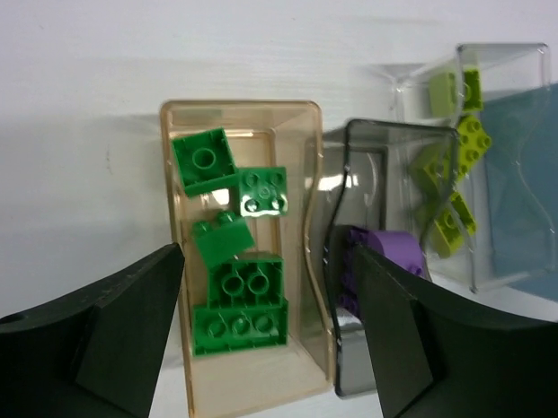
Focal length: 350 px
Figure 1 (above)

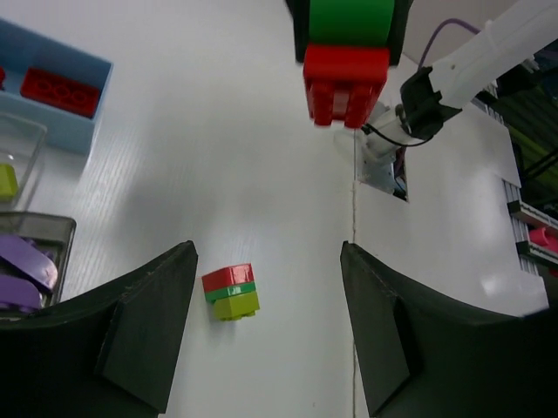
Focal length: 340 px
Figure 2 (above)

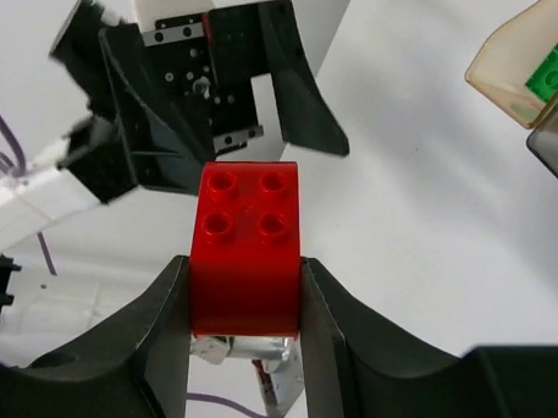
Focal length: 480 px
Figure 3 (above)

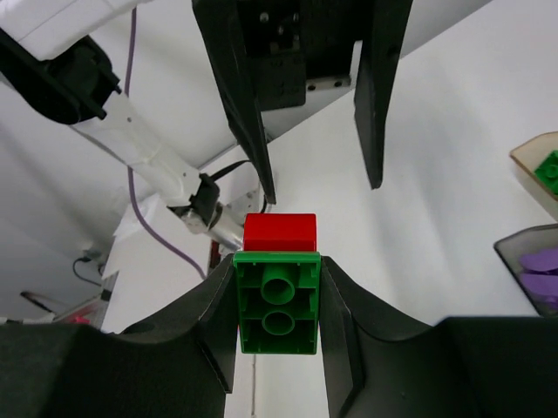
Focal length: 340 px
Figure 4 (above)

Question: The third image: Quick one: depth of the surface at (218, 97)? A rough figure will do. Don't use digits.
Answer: thirty-four centimetres

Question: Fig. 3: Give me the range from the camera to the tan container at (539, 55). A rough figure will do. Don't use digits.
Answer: thirty-six centimetres

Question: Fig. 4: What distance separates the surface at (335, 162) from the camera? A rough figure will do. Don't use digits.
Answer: sixty-three centimetres

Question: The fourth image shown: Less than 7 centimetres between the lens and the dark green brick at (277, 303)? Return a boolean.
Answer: false

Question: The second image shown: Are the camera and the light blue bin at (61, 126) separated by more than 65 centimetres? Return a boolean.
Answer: false

